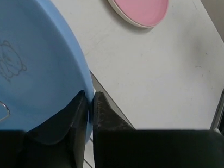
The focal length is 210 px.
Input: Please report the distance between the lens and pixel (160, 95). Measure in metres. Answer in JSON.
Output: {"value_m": 0.486}
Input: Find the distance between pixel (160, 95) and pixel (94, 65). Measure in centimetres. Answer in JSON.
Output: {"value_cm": 18.5}
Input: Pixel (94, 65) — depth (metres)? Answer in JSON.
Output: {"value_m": 0.379}
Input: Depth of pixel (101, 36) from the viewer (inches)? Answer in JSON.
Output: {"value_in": 15.8}
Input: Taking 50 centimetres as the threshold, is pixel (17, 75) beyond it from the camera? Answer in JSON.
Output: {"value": false}
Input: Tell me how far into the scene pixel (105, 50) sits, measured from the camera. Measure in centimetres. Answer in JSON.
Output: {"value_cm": 40.1}
